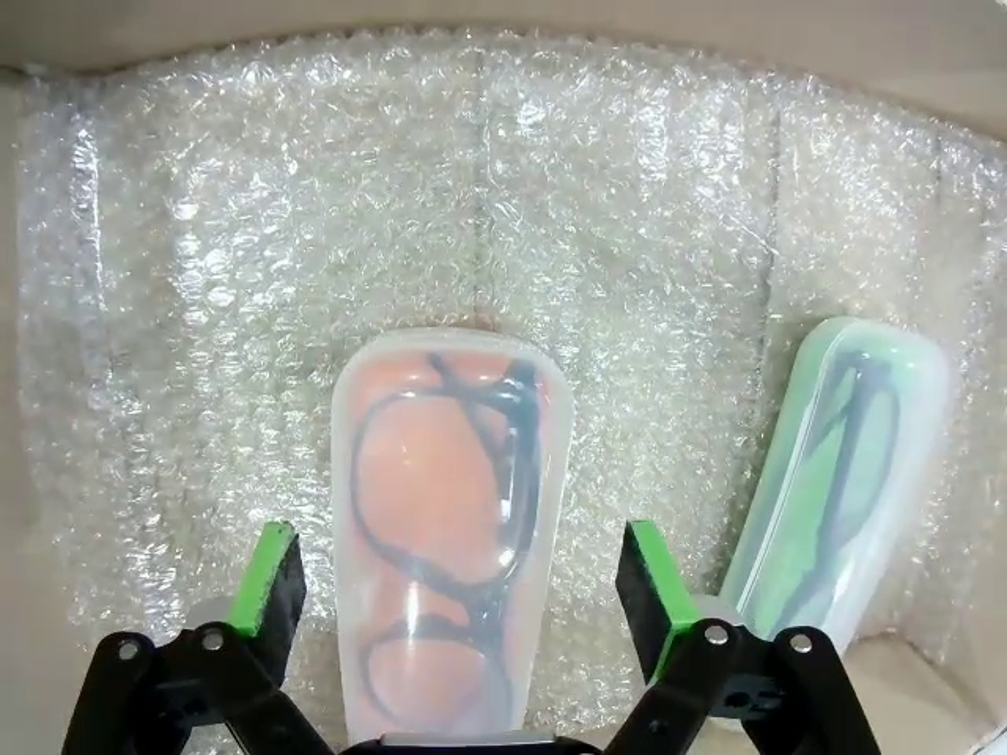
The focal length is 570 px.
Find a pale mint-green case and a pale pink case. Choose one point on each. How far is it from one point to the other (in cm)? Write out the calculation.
Pale mint-green case: at (825, 488), depth ≈ 15.3 cm
Pale pink case: at (449, 505), depth ≈ 16.6 cm
Offset across the image ≈ 11.4 cm
Depth offset = 16.6 − 15.3 = 1.3 cm
Total distance = √(offset across the image² + depth offset²) = √(11.4² + 1.3²) = 11.5 cm
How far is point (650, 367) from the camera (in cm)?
16.2
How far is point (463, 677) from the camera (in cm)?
18.2
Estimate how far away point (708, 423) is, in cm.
16.9
